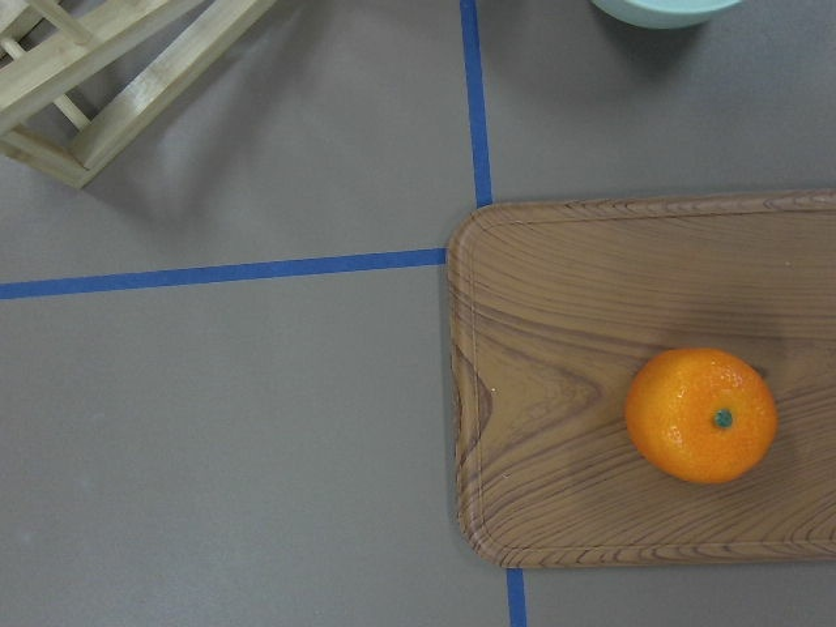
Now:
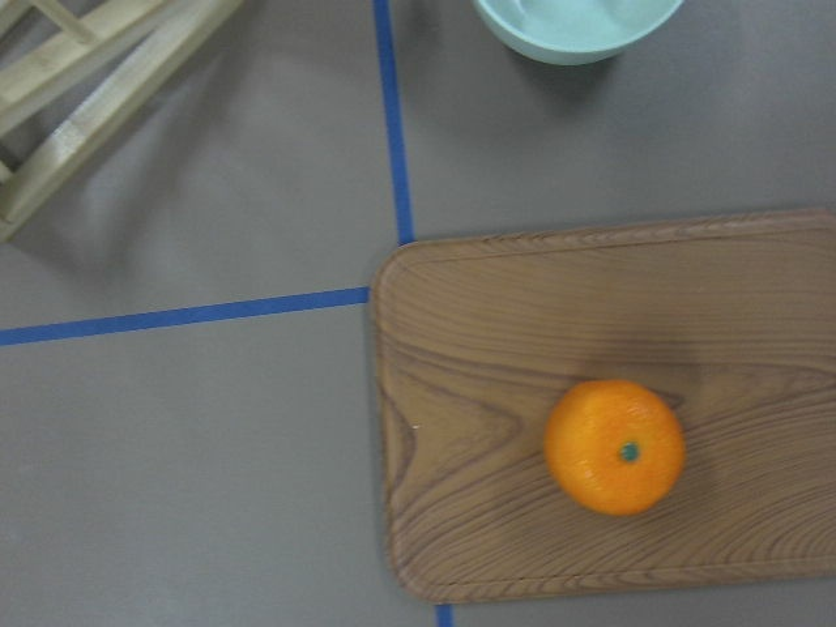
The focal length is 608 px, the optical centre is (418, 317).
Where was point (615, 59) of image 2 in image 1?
[702, 27]
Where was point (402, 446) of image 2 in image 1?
[478, 409]
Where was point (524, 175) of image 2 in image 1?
[608, 140]
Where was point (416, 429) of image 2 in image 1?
[492, 392]
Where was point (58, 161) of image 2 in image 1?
[136, 109]
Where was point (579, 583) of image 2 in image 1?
[654, 554]
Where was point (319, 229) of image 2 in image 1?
[397, 187]
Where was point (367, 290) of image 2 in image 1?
[444, 251]
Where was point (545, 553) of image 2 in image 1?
[620, 522]
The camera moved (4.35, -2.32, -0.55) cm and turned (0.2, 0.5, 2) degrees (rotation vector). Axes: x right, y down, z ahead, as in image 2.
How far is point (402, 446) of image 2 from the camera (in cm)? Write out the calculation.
In image 1: (478, 409)
Lens distortion: small
Without the rotation = (478, 409) rotated by (-0.2, -0.5, -2) degrees = (476, 409)
Shift in x = 476 − 402 = 74 px
Pixels from centre = 476 − 418 = 58 px
Depth = (focal length × move right − pixels from centre × move ahead) / shift = (608 × 4.35 − 58 × (-0.55)) / 74 = (2644.8 − (-31.9)) / 74 = 2676.7 / 74 = 36.2 cm
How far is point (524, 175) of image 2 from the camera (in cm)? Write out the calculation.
In image 1: (608, 140)
Lens distortion: small
Without the rotation = (608, 140) rotated by (-0.2, -0.5, -2) degrees = (596, 136)
Shift in x = 596 − 524 = 72 px
Pixels from centre = 596 − 418 = 178 px
Depth = (focal length × move right − pixels from centre × move ahead) / shift = (608 × 4.35 − 178 × (-0.55)) / 72 = (2644.8 − (-97.9)) / 72 = 2742.7 / 72 = 38.1 cm
